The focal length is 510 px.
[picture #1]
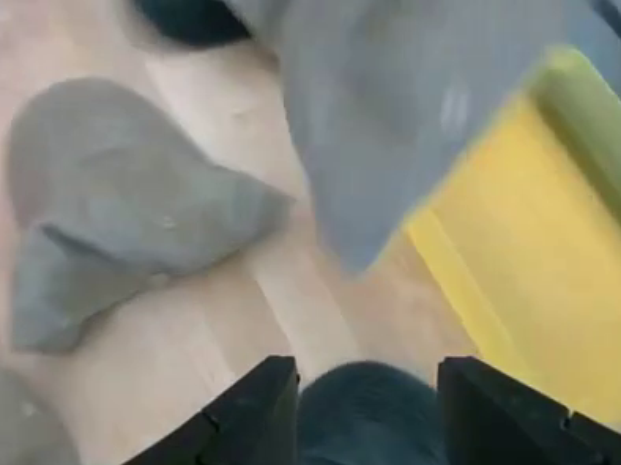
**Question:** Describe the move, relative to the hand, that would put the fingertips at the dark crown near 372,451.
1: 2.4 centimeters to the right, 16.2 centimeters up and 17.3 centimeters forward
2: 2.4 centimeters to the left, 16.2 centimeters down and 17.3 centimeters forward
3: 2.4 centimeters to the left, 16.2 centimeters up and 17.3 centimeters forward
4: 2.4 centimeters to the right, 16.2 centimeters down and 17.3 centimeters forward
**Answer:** 4

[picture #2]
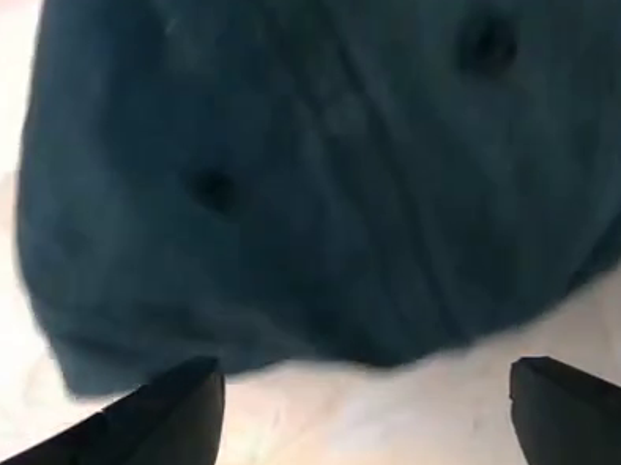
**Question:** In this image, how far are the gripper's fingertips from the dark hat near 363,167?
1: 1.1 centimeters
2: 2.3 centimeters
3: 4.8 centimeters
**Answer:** 3

